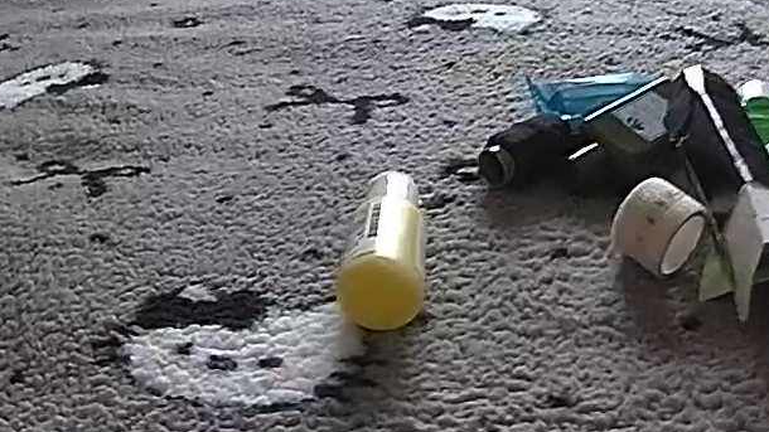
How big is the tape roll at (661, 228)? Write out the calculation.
Real size ~ 3.4 cm
Opposite edges: (639, 266), (679, 187)
Size in pixels = sqrt((679 - 639)**2 + (266 - 187)**2) = 89 px
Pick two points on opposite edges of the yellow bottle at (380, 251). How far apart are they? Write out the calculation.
Real size ~ 2.8 cm
Opposite edges: (346, 251), (424, 251)
Size in pixels = 424 - 346 = 78 px
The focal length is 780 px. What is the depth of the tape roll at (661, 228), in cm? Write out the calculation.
Depth = focal length * real size / size in pixels = 780 * 3.4 / 89 = 29.8 cm
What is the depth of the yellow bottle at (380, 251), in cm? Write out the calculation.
Depth = focal length * real size / size in pixels = 780 * 2.8 / 78 = 28.0 cm
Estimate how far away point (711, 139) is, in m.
0.296
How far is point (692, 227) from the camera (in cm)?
28.3
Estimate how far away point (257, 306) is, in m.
0.297
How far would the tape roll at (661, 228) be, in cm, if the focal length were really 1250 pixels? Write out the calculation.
Depth = focal length * real size / size in pixels = 1250 * 3.4 / 89 = 47.8 cm
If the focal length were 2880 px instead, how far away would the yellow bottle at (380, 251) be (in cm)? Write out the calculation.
Depth = focal length * real size / size in pixels = 2880 * 2.8 / 78 = 103.4 cm
